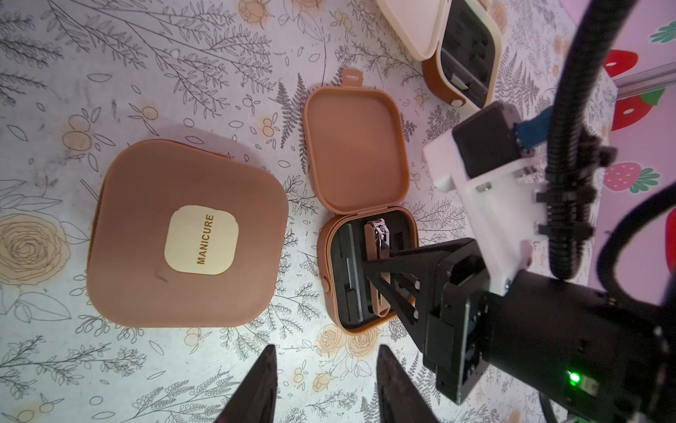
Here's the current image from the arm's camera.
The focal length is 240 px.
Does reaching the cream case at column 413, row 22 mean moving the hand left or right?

Right

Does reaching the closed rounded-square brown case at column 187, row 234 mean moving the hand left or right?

Left

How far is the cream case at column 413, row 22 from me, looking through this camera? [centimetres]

About 21.9 cm

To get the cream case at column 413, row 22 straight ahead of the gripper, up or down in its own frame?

Up

